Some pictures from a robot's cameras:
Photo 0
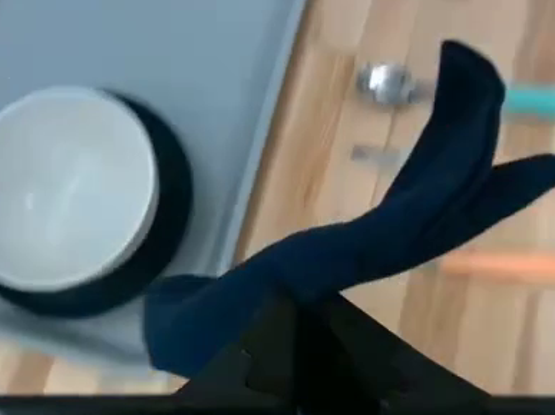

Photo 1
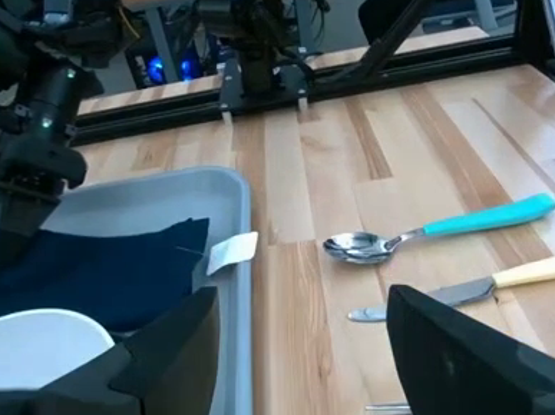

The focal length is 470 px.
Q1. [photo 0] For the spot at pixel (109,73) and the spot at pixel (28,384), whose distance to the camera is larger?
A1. The spot at pixel (109,73)

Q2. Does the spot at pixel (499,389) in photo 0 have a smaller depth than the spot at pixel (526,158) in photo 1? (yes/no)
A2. Yes

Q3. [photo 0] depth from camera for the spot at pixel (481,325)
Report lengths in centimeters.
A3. 36.0 centimeters

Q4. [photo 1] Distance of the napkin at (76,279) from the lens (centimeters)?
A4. 41.7 centimeters

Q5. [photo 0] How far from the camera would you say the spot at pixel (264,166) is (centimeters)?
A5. 40.7 centimeters

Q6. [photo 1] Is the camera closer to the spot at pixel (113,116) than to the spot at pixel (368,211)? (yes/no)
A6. No

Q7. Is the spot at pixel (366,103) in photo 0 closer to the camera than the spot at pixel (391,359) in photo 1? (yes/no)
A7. No

